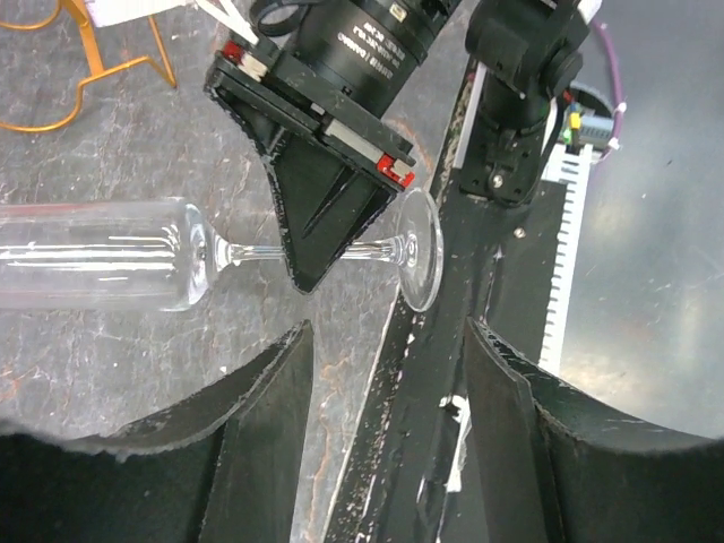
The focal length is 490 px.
How much farther than point <259, 33> is point <493, 196> from the camera?
about 24.6 cm

How much farther than point <404, 31> is point <619, 375> from the camera?
about 17.7 cm

I'd like the distance from the camera to point <221, 125>.
about 51.5 cm

Work out how far point <550, 335> is from the camera's viewpoint.
about 40.7 cm

From the camera, how far is point <649, 252>?
about 42.2 cm

